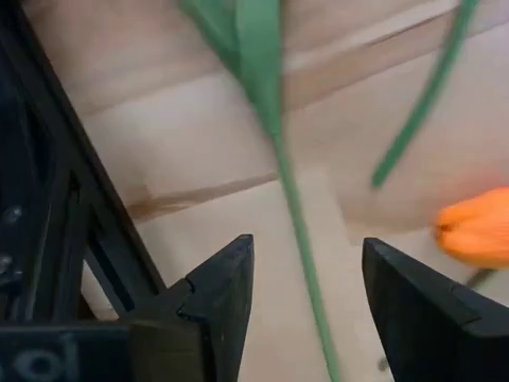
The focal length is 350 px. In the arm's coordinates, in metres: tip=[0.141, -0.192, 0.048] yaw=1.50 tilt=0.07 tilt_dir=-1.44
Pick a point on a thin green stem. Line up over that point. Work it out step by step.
Thin green stem: at (300, 239)
Where the gripper would land: (311, 192)
Error right in the picture ≈ -0.004 m
Error up in the picture ≈ -0.024 m
Picture right, in the arm's axes = (cos(yaw), sin(yaw)) = (cos(1.50), sin(1.50)) = (0.071, 0.997)
Picture up, in the arm's axes = (-sin(yaw), cos(yaw)) = (-0.997, 0.071)
Move = error right × picture right + error up × picture up = -0.004 × (0.071, 0.997) + (-0.024) × (-0.997, 0.071) = (0.024, -0.006) m
Target = tip + move = (0.141, -0.192) + (0.024, -0.006) = (0.165, -0.198) m
Length of the move = √(0.024² + (-0.006)²) = 0.025 m
Lined up already (within 0.02 m)? 0.025 ≥ 0.02, so no
